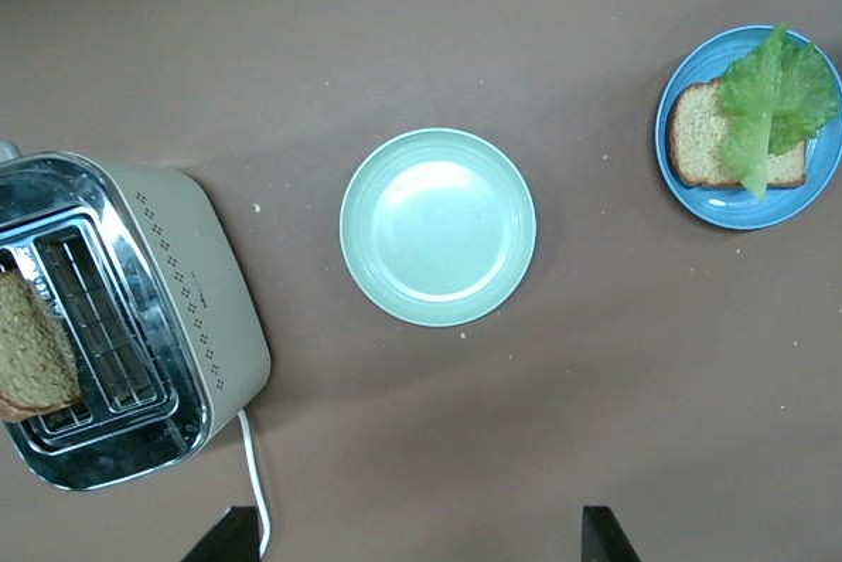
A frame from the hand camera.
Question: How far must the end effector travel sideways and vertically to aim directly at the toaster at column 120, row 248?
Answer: 0.233 m left and 0.086 m up

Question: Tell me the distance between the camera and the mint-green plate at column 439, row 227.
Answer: 0.572 m

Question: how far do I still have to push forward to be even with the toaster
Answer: 0.237 m

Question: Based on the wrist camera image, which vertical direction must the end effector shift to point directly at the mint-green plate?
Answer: Up

